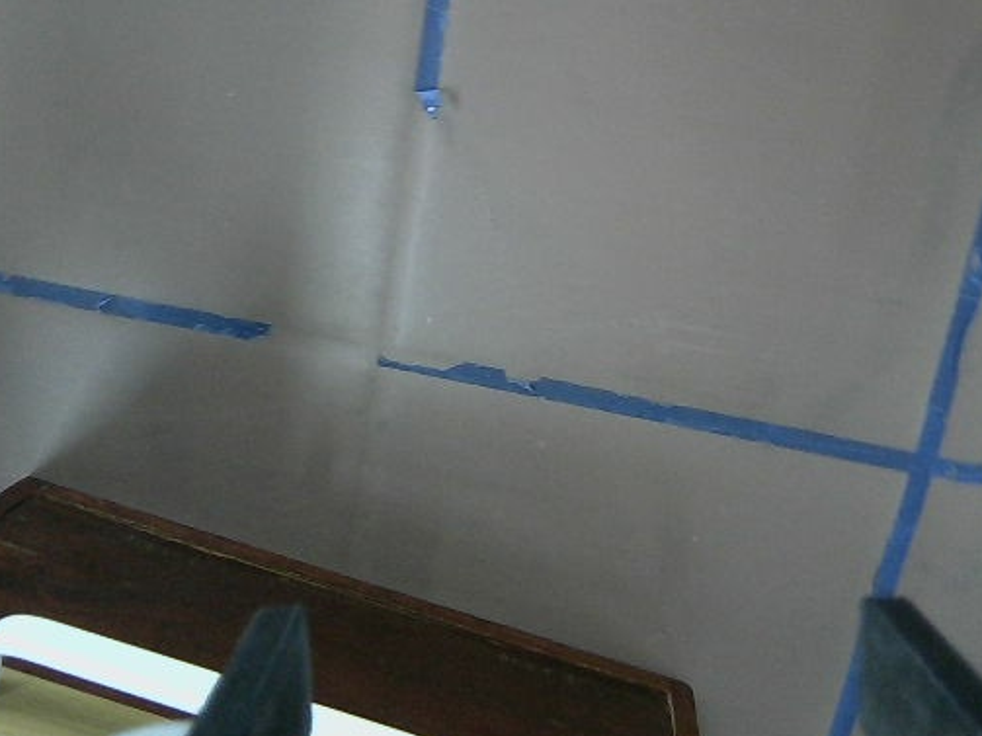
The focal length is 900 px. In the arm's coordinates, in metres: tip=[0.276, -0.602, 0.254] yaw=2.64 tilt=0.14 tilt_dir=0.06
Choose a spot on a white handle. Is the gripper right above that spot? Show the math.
White handle: pixel (147, 676)
Going straight down, the gripper lands at: (604, 332)
Offset right in the image: about -0.139 m
Offset up in the image: about -0.077 m
Image right, in the arm's axes = (cos(yaw), sin(yaw)) = (cos(2.64), sin(2.64)) = (-0.877, 0.481)
Image up, in the arm's axes = (-sin(yaw), cos(yaw)) = (-0.481, -0.877)
Move = offset right * image right + offset up * image up = -0.139 * (-0.877, 0.481) + (-0.077) * (-0.481, -0.877) = (0.159, 0.001) m
Target = tip + move = (0.276, -0.602) + (0.159, 0.001) = (0.435, -0.601) m
Length of the move = sqrt(0.159^2 + 0.001^2) = 0.159 m
Lined up (within 0.02 m)? 0.159 >= 0.02, so no
